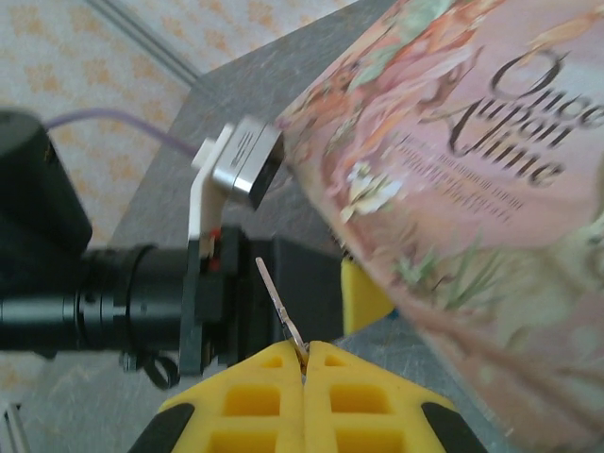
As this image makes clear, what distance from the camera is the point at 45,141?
0.146 m

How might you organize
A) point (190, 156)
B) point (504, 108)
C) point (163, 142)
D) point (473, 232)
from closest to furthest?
point (473, 232) < point (504, 108) < point (190, 156) < point (163, 142)

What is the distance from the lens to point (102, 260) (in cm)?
18.5

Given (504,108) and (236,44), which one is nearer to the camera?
(504,108)

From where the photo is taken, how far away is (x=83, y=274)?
0.582 feet

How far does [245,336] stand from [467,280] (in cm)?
9.8

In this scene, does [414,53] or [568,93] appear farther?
[414,53]

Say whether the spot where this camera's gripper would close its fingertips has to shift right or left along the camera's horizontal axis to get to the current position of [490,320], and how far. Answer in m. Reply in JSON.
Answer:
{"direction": "right", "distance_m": 0.062}

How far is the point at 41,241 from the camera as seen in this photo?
15.3 cm

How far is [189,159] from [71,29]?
35.9cm

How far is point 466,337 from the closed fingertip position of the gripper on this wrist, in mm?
64

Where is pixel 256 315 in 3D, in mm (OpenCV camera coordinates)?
(-23, 43, 172)

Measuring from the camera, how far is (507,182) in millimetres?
145

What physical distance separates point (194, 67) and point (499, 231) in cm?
83.0

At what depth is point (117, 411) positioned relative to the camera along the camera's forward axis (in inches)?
16.30

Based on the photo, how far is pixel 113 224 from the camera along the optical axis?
74.9 centimetres

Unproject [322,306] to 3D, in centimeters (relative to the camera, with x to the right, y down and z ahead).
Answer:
(0.8, 3.8, 17.0)

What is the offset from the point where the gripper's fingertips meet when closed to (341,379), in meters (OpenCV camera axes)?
(0.007, -0.004, -0.021)

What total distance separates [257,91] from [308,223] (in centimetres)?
30.5

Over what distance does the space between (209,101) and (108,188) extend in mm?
274

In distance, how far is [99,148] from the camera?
2.380 feet

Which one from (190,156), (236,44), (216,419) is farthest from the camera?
(236,44)

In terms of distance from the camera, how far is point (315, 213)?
348 millimetres

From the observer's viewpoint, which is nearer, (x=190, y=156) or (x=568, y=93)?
(x=568, y=93)

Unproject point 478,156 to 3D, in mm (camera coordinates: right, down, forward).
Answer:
(75, -29, 159)

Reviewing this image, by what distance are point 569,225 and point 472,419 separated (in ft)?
0.407

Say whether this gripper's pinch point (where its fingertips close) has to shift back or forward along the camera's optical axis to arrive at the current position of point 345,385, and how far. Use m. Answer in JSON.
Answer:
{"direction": "back", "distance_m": 0.022}
